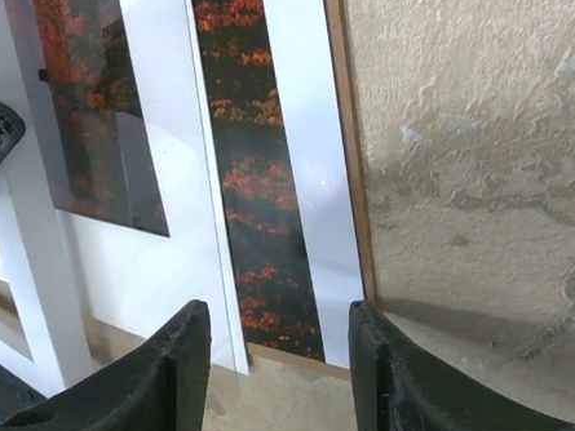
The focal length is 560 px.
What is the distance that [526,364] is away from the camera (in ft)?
0.45

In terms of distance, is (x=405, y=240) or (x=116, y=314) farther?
(x=116, y=314)

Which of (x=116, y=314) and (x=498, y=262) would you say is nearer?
(x=498, y=262)

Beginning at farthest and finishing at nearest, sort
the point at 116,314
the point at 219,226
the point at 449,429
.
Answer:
the point at 116,314
the point at 219,226
the point at 449,429

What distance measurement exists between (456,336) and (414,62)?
6.9 centimetres

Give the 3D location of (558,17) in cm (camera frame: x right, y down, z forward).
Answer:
(4.9, -3.6, 10.3)

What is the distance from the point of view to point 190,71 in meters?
0.16

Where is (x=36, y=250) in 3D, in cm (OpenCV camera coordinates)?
(-9.2, 1.3, 20.5)

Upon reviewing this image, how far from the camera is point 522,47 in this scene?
0.11 meters

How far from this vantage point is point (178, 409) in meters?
0.10

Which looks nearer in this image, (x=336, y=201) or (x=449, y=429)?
(x=449, y=429)

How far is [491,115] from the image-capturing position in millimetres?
117

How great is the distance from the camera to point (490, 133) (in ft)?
0.39

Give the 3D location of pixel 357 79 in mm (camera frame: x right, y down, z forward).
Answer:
(16, -31, 130)

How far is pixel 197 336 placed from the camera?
119 millimetres

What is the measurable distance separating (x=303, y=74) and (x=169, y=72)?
4.4cm

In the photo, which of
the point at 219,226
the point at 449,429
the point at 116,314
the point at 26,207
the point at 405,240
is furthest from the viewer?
the point at 116,314

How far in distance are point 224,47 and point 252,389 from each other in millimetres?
121

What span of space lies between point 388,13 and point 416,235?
52 millimetres

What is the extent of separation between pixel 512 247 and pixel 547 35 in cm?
4.5

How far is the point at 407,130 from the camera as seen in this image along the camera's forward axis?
12.8 centimetres

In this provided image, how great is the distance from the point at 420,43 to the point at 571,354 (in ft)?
0.26

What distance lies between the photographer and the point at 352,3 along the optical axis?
0.12m
